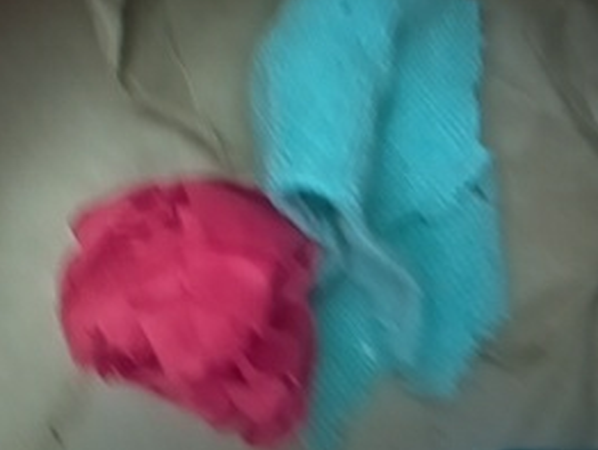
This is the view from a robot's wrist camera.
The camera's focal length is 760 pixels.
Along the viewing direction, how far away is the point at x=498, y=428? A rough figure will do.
7 inches
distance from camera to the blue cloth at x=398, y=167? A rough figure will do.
7 inches
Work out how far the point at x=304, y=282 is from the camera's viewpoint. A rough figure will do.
6 inches
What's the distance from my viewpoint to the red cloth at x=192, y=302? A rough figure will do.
5 inches
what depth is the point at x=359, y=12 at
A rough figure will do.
6 inches
